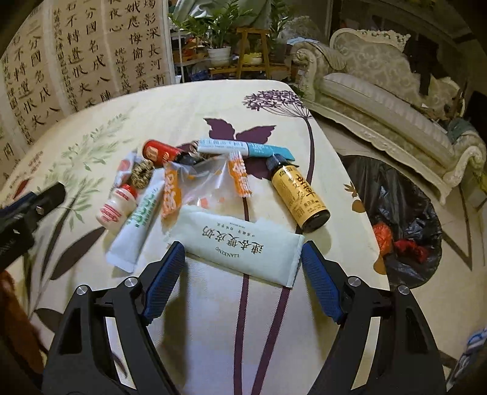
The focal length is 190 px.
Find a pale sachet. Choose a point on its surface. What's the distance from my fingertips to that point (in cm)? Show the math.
Where the fingertips would meet: pixel (245, 248), depth ≈ 12.9 cm
Pale sachet: pixel (261, 250), depth ≈ 11.7 cm
Forward = object depth − fingertip depth = 11.7 − 12.9 = -1.2 cm
Right of the fingertips ≈ 1.0 cm
Down from the fingertips ≈ -0.2 cm
Distance = √(forward² + right² + down²) = √((-1.2)² + 1.0² + (-0.2)²) = 1.6 cm
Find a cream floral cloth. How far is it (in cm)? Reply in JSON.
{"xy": [210, 336], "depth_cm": 8.7}
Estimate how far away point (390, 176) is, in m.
0.305
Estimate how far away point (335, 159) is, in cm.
18.6
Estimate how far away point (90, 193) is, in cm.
15.5
